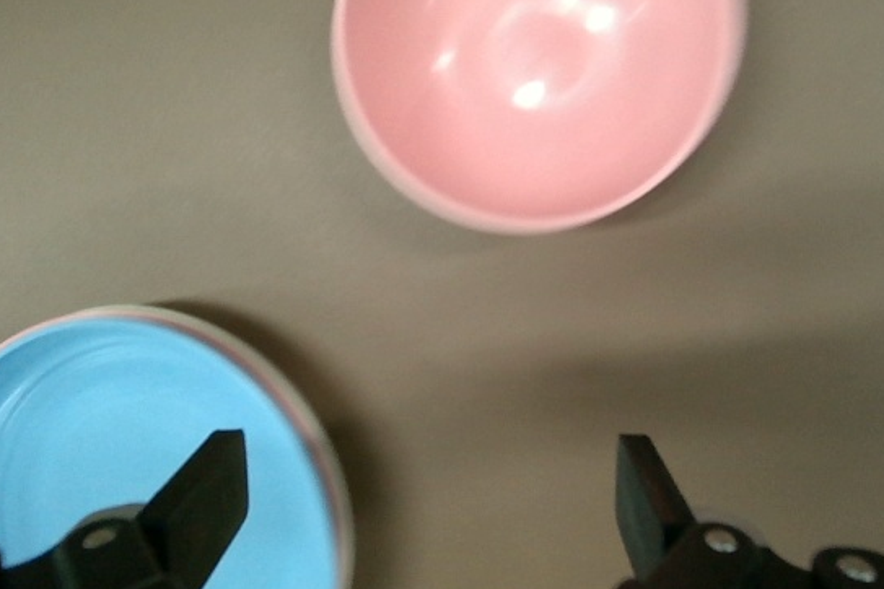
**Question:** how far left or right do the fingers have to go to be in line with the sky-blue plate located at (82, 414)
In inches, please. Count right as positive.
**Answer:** -6.9

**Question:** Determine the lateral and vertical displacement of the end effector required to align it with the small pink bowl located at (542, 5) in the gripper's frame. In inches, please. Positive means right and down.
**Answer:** (+1.5, -5.3)

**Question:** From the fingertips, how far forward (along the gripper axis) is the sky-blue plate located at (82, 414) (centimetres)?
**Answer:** 12.8

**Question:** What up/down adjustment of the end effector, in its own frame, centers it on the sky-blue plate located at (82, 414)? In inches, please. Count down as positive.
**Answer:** +1.8

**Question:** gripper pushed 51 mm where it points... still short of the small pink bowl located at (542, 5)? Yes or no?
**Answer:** yes

